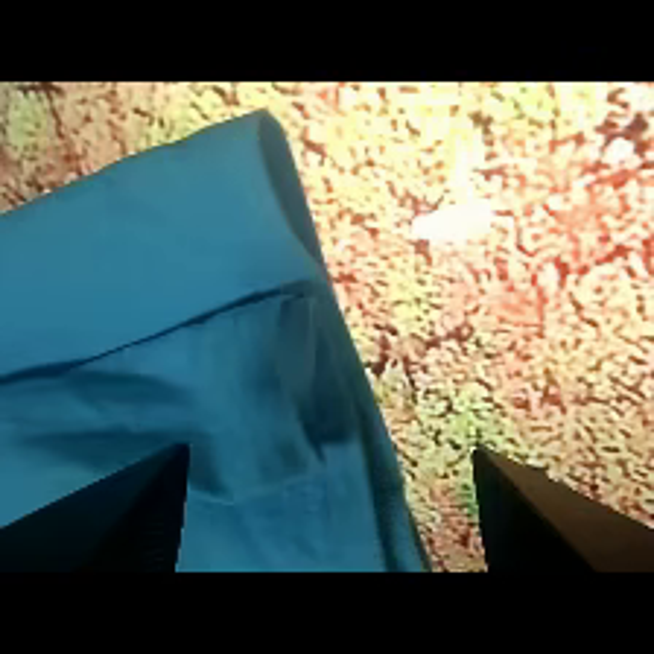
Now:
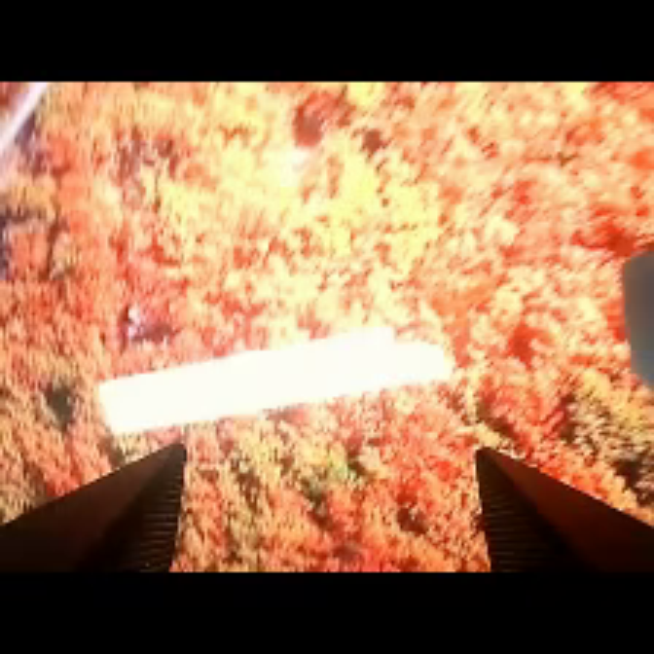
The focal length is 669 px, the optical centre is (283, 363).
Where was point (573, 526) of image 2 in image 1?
on the gripper
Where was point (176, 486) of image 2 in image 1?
on the gripper
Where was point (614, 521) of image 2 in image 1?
on the gripper
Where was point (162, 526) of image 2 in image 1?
on the gripper
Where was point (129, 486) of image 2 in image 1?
on the gripper
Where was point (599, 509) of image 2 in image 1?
on the gripper
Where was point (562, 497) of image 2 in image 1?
on the gripper
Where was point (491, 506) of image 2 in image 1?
on the gripper
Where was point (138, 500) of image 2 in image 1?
on the gripper
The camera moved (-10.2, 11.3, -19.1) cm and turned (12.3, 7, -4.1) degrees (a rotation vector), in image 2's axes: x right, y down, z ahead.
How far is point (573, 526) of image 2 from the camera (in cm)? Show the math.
Match in image 1: it moves with the camera, so can't triangulate
Depth ≈ 11.6 cm
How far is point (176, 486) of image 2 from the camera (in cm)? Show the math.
Match in image 1: it moves with the camera, so can't triangulate
Depth ≈ 16.0 cm
